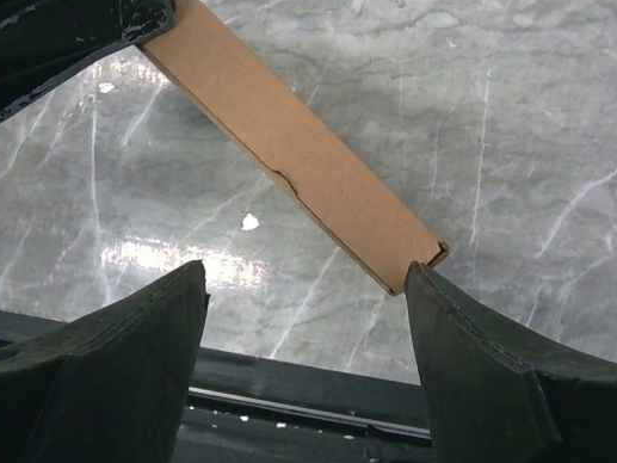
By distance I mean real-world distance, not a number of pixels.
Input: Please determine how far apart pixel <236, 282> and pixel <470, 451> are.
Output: about 183 millimeters
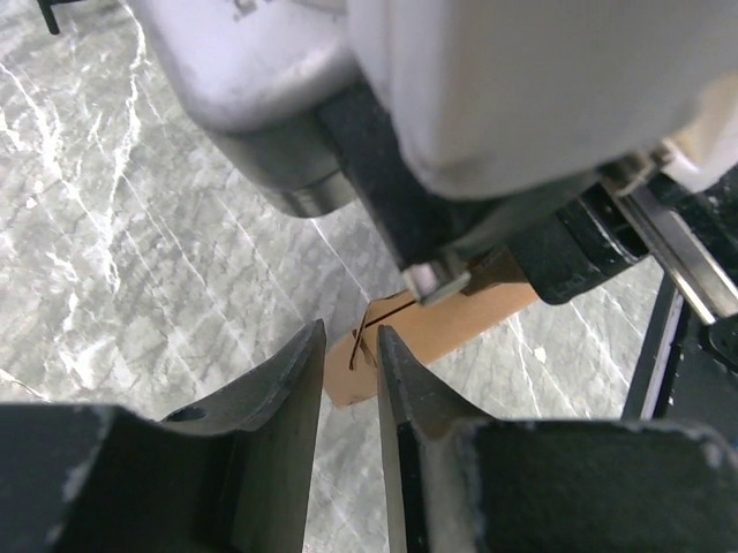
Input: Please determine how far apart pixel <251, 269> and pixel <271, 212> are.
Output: about 37 millimeters
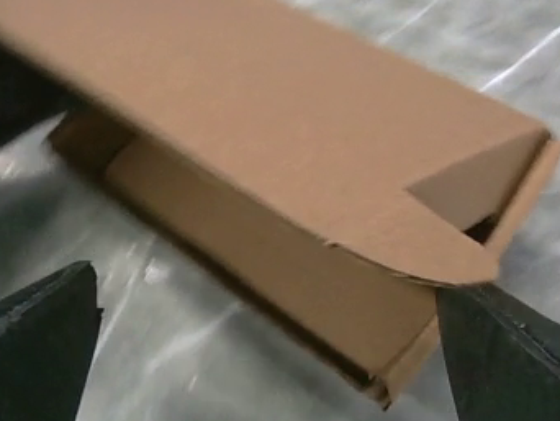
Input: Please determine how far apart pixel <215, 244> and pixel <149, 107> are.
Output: about 90 millimeters
